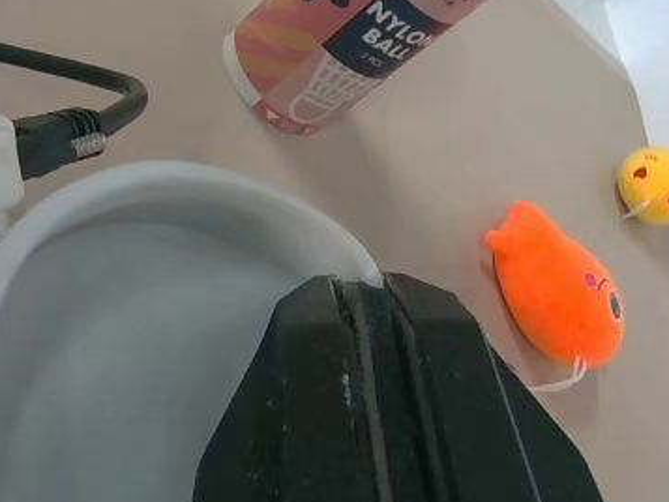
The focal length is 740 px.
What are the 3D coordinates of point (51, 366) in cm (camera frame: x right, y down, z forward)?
(-3.4, 1.4, 8.7)

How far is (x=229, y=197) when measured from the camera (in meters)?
0.10

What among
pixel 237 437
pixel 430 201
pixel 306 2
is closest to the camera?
pixel 237 437

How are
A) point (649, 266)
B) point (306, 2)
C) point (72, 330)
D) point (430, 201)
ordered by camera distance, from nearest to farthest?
point (72, 330)
point (306, 2)
point (430, 201)
point (649, 266)

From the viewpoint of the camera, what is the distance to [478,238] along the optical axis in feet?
1.44

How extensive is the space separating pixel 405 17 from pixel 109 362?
0.800 feet

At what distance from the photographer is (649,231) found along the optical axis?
0.64 metres

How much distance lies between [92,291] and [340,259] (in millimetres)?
33

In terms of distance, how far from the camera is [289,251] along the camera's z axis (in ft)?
0.35

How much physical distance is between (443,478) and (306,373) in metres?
0.01

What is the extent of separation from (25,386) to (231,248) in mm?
36

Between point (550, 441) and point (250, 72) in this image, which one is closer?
point (550, 441)

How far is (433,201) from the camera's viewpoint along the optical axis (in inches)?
16.72

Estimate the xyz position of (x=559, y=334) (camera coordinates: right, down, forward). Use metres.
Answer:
(0.120, 0.045, 0.404)

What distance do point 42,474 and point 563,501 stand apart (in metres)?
0.06

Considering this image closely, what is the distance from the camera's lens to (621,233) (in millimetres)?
599

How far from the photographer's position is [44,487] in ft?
0.27

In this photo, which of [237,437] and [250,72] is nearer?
[237,437]

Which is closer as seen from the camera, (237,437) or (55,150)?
(237,437)

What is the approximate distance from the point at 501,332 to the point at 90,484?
35.0 cm

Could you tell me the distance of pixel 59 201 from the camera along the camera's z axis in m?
0.09

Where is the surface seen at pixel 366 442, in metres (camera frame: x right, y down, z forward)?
(0.003, 0.016, 0.063)

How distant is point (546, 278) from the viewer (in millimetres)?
411
